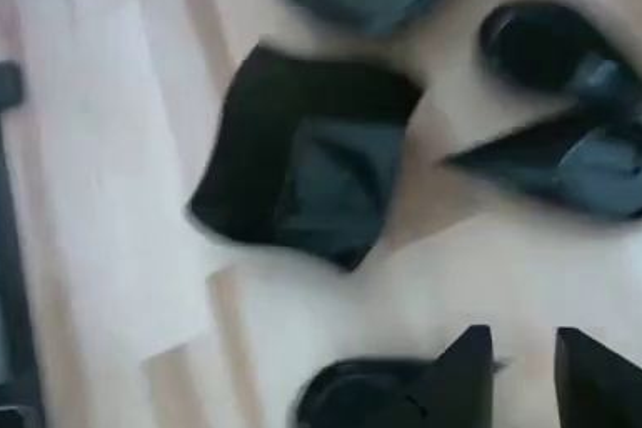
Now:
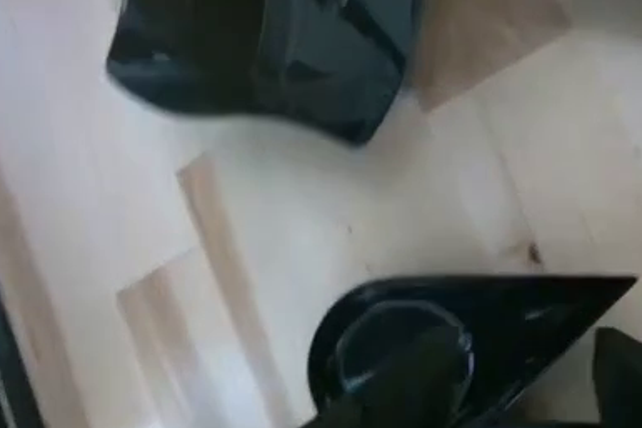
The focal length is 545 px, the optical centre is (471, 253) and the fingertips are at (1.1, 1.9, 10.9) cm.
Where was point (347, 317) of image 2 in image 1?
[324, 383]
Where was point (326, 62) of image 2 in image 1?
[332, 218]
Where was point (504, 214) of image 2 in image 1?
[431, 322]
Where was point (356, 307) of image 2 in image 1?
[332, 376]
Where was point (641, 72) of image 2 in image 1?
[522, 243]
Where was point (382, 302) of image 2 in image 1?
[352, 374]
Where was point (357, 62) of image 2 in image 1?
[354, 219]
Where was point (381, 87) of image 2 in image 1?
[367, 235]
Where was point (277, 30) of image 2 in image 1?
[301, 196]
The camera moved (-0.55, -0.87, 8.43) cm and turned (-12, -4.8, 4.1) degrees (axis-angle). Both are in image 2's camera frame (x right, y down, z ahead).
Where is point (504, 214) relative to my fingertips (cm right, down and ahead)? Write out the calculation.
Same point in image 1: (431, 322)
Lens distortion: small
Without the rotation = (431, 322) rotated by (12, 4.8, -4.1) degrees = (478, 208)
Disparity in x = 478 - 504 = -26 px
Pixels from centre = 478 - 471 = 7 px
Depth = (focal length * move right - pixels from centre * move ahead) / disparity = (545 * (-0.55) - 7 * 8.43) / (-26) = (-299.75 - 59.01) / (-26) = -358.76 / (-26) = 13.8 cm
Right of the camera = (x - centre x) * depth / focal length = (504 - 471) * 13.8 / 545 = 0.8 cm
Down from the camera = (y - centre y) * depth / focal length = (214 - 253) * 13.8 / 545 = -1.0 cm
From the fingertips = (right, down, depth) - fingertips = (0.8, -1.0, 13.8) - (1.1, 1.9, 10.9) = (-0.3, -2.9, 2.9) cm
Between the fingers? no
